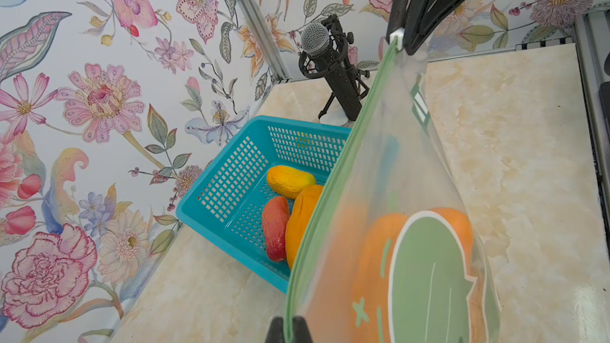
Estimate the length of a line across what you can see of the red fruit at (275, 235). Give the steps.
Actual span ≈ 11.0 cm
Edges: (275, 197), (275, 261)
Apparent span = 261 - 197 = 64 px
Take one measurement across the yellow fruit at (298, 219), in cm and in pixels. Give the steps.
Actual span ≈ 11.0 cm
Edges: (286, 253), (312, 185)
Apparent span = √((312 - 286)² + (253 - 185)²) = 73 px
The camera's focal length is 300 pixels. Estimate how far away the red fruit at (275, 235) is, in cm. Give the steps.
Distance = focal length · actual span / apparent span = 300 · 11.0 / 64 = 51.6 cm
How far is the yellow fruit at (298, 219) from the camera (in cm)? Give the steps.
Distance = focal length · actual span / apparent span = 300 · 11.0 / 73 = 45.2 cm
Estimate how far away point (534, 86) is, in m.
0.519
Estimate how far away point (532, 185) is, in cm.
41.6
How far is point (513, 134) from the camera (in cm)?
47.8
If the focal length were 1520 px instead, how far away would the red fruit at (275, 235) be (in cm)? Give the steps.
Distance = focal length · actual span / apparent span = 1520 · 11.0 / 64 = 261.2 cm
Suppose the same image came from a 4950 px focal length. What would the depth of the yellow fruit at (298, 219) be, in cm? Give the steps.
Distance = focal length · actual span / apparent span = 4950 · 11.0 / 73 = 745.9 cm
